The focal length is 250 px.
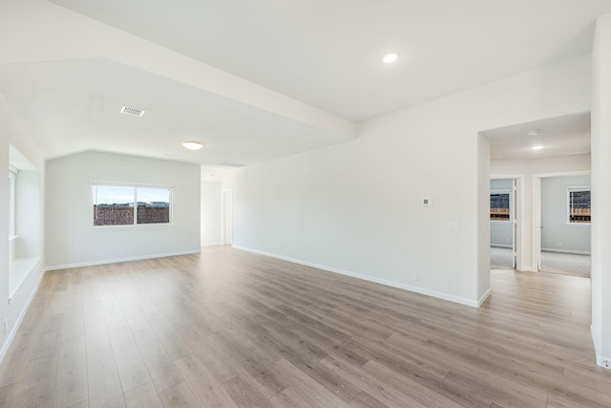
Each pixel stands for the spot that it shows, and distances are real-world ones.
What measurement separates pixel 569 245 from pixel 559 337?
303 inches

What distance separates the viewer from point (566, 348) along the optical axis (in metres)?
2.49

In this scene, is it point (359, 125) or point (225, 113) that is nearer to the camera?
point (225, 113)

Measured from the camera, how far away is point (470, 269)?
11.7 ft

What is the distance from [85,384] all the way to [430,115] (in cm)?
504

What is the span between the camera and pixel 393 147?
441 cm

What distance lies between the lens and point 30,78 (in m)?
2.17

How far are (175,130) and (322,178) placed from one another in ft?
9.90

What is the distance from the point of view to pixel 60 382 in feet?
6.52

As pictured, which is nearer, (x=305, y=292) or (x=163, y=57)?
(x=163, y=57)

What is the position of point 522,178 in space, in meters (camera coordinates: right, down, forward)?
(4.94, -0.59, 5.71)

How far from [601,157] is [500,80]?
5.49 ft

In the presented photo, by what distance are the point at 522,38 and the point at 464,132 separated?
1.30 meters

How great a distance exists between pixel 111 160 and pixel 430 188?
23.7ft

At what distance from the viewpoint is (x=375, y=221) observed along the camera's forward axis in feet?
15.2

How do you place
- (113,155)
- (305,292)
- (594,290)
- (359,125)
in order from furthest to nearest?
(113,155) → (359,125) → (305,292) → (594,290)

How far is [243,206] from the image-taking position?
812cm

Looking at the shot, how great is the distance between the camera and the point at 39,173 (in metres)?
4.61

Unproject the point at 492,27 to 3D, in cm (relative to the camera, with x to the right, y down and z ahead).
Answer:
(171, -162, 230)

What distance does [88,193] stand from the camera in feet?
19.6

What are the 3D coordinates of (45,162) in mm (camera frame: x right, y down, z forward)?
(-5552, -876, 5355)

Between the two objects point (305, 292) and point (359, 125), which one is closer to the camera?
point (305, 292)

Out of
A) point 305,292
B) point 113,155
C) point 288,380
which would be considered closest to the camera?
point 288,380
